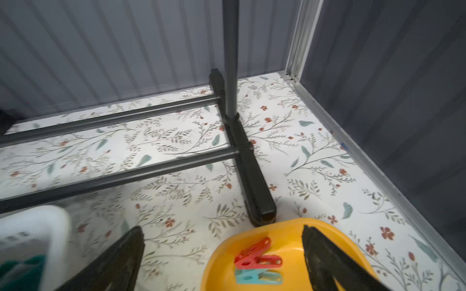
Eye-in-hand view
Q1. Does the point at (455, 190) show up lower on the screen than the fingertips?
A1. No.

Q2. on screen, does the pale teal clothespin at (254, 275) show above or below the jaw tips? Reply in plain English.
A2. The pale teal clothespin at (254, 275) appears below the jaw tips in the picture.

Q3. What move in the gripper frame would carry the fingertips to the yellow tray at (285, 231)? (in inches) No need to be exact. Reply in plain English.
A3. In the end effector's own frame, reaching the yellow tray at (285, 231) takes a move of 3 in right, 3 in down and 3 in forward.

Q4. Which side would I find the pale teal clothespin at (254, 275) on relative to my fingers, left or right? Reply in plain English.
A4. With the gripper as reference, the pale teal clothespin at (254, 275) sits to the right.

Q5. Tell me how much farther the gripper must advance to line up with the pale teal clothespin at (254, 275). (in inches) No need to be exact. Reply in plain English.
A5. Counting only the direction the gripper points, the pale teal clothespin at (254, 275) is ahead of the jaw tips by 2 in.

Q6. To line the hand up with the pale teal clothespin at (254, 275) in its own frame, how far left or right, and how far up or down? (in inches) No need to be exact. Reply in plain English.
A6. To line the gripper up with the pale teal clothespin at (254, 275) in its own frame, it should move 1 in right and 5 in down.

